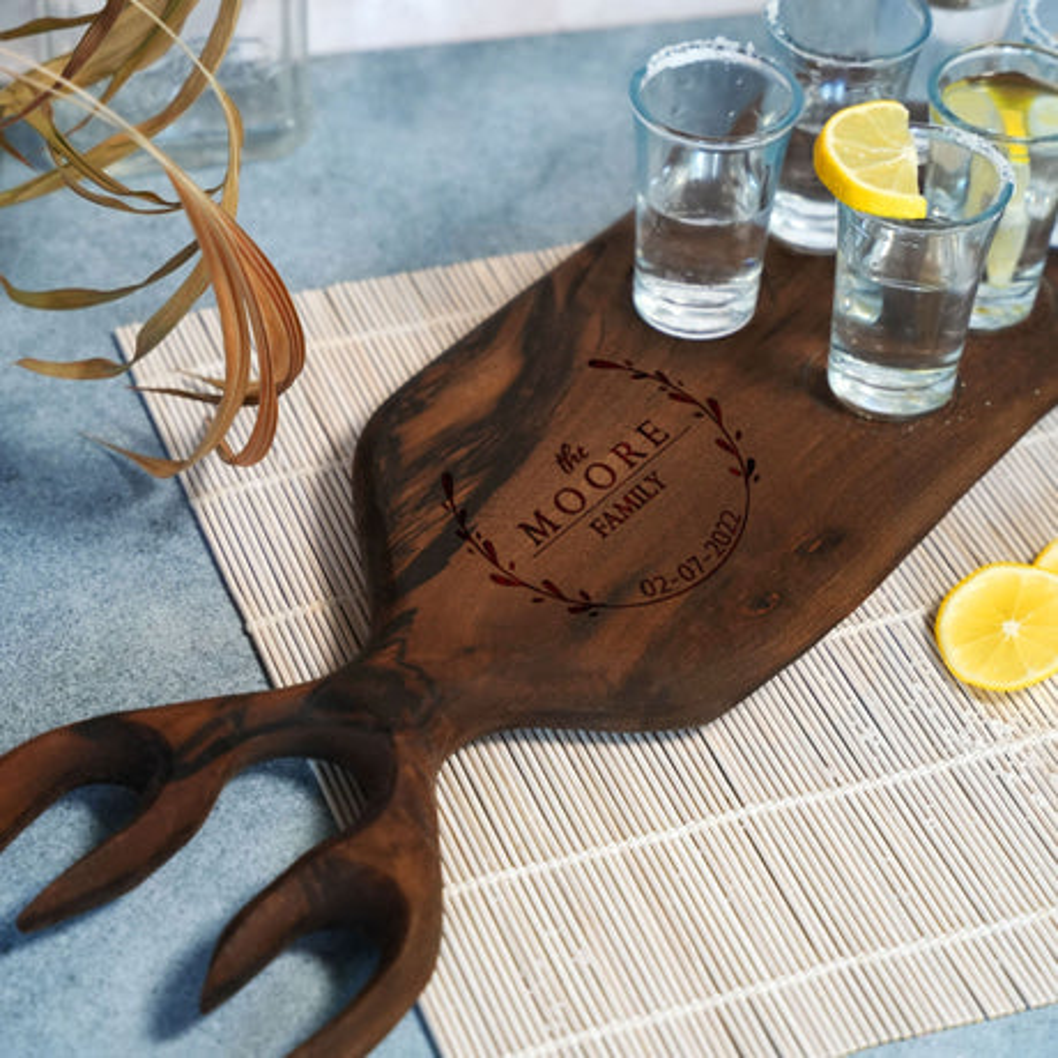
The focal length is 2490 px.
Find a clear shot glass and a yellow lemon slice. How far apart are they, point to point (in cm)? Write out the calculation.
Clear shot glass: at (707, 182), depth ≈ 66.5 cm
Yellow lemon slice: at (870, 159), depth ≈ 63.8 cm
Offset across the image ≈ 4.0 cm
Depth offset = 66.5 − 63.8 = 2.7 cm
Distance = √(offset across the image² + depth offset²) = √(4.0² + 2.7²) = 4.8 cm
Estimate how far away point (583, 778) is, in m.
0.607
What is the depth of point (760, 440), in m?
0.658
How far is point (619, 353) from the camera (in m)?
0.679
